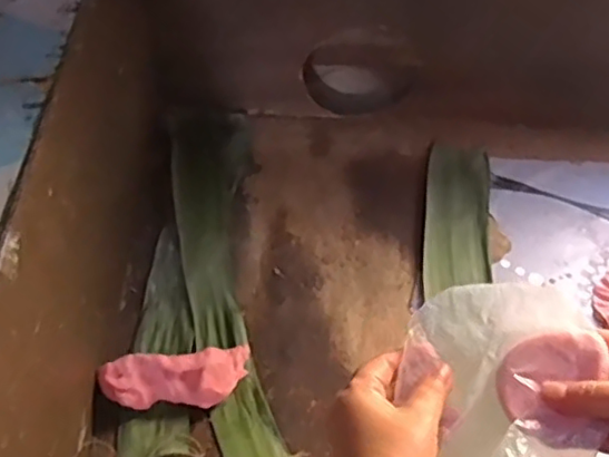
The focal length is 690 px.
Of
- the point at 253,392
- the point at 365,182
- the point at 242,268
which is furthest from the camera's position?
the point at 365,182

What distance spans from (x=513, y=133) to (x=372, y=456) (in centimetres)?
54.5

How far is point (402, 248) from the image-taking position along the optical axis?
2.207 feet

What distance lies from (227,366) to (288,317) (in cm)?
7.9

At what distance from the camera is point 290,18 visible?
0.663m

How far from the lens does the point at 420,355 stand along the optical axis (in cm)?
43.5

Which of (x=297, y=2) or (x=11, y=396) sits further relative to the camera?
(x=297, y=2)

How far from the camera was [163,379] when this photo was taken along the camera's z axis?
1.816 ft

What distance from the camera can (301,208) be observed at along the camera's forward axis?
2.282 ft

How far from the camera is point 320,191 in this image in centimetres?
71.0

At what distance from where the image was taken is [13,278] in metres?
0.380

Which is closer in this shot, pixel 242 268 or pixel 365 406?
pixel 365 406

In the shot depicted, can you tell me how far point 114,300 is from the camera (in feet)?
1.983

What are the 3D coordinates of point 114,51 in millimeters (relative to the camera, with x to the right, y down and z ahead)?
(-157, -145, 572)

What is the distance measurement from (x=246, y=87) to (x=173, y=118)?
8.6 centimetres

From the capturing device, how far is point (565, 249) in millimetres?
674

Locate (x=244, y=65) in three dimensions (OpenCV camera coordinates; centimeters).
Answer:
(-6.1, -16.7, 70.8)

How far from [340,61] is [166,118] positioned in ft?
0.666

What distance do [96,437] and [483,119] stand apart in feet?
1.764

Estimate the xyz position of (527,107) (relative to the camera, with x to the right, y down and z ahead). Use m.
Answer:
(0.253, -0.137, 0.781)

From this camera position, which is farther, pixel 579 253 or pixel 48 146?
pixel 579 253

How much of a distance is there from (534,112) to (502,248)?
7.75 inches

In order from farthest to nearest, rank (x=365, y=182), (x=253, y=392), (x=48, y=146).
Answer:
1. (x=365, y=182)
2. (x=253, y=392)
3. (x=48, y=146)
